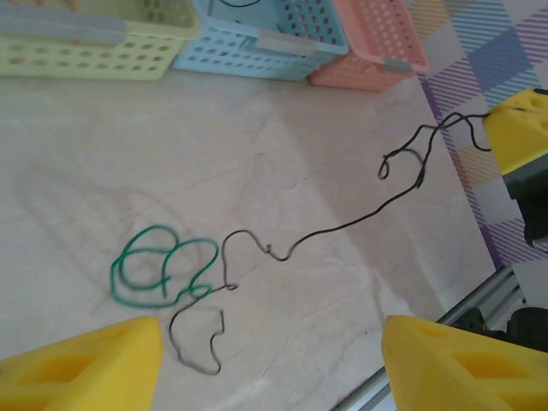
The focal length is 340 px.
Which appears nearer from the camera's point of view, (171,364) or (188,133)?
(171,364)

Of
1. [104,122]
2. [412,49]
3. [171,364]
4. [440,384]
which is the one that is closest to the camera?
[440,384]

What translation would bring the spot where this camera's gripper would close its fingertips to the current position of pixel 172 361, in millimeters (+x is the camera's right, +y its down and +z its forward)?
(-78, 88, 173)

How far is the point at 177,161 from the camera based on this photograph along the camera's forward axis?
32.1 centimetres

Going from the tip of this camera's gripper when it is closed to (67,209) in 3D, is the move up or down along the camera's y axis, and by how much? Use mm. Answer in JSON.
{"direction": "up", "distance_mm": 33}

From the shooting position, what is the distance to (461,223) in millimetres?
622

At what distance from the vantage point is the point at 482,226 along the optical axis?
72.1 cm

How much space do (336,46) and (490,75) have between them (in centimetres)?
47.0

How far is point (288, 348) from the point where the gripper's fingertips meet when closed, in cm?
25.9

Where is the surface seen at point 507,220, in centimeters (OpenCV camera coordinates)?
(48.9, 2.9, 68.3)

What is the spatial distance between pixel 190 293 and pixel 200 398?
0.084 m

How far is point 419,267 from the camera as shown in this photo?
49.9cm

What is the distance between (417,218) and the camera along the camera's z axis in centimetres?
53.5

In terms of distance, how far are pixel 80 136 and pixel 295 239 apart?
0.759 feet

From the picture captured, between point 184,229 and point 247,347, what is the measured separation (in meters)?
0.121

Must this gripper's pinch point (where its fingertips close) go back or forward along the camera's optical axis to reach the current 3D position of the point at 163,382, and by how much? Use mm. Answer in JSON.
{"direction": "forward", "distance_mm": 165}

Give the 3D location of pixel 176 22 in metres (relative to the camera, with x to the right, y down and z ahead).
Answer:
(-0.081, -0.160, 0.291)

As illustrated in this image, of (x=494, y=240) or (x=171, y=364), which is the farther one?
(x=494, y=240)

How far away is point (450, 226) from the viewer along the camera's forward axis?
0.593 metres

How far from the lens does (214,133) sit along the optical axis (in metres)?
0.355

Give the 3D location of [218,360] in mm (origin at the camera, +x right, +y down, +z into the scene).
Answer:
(-43, 132, 287)

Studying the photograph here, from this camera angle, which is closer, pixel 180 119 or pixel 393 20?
pixel 180 119

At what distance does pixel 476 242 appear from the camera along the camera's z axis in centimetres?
63.2

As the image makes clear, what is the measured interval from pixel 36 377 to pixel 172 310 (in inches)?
8.71

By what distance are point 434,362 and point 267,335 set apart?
0.273m

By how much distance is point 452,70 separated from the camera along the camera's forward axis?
71.8 centimetres

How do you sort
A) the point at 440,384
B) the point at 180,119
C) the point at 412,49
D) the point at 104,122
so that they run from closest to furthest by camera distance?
the point at 440,384, the point at 104,122, the point at 180,119, the point at 412,49
